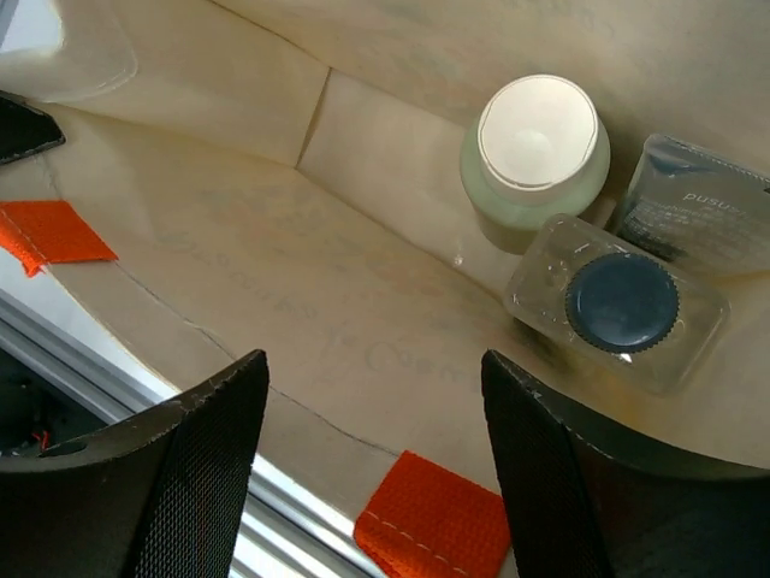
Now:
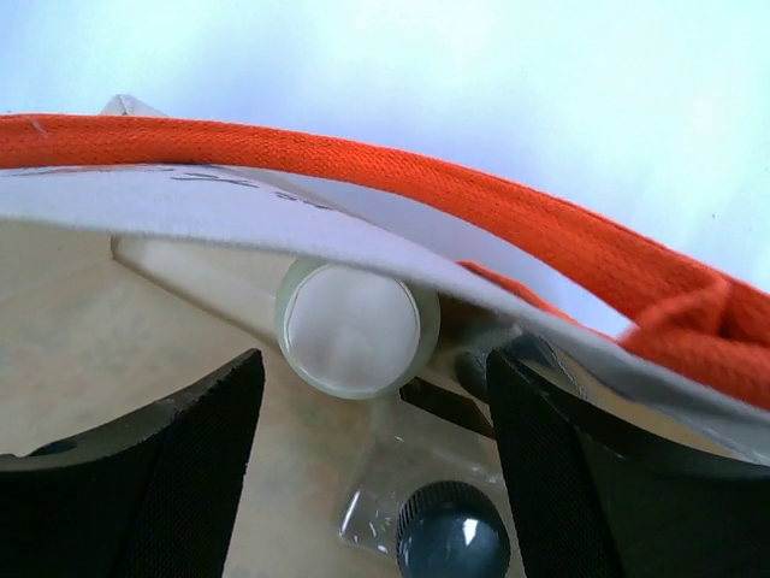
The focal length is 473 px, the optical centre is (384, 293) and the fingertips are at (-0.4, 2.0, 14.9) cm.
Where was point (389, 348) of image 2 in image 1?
[567, 144]
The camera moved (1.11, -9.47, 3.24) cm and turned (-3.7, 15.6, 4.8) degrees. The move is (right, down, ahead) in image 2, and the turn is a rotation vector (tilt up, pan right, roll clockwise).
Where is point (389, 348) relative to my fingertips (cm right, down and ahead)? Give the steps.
In image 1: (567, 144)
Lens distortion: small
Without the rotation = (567, 144) rotated by (3.7, -15.6, -4.8) degrees = (419, 111)
Disparity in y = 111 - 348 = -237 px
Pixels from centre = 111 - 293 = -182 px
Depth = (focal length * move down - pixels from centre * move ahead) / disparity = (473 * (-9.47) - (-182) * 3.24) / (-237) = (-4479.31 - (-589.68)) / (-237) = -3889.63 / (-237) = 16.4 cm
Right of the camera = (x - centre x) * depth / focal length = (389 - 384) * 16.4 / 473 = 0.2 cm
Down from the camera = (y - centre y) * depth / focal length = (348 - 293) * 16.4 / 473 = 1.9 cm
From the fingertips = (right, down, depth) - fingertips = (0.2, 1.9, 16.4) - (-0.4, 2.0, 14.9) = (0.6, -0.1, 1.5) cm
Between the fingers? maybe
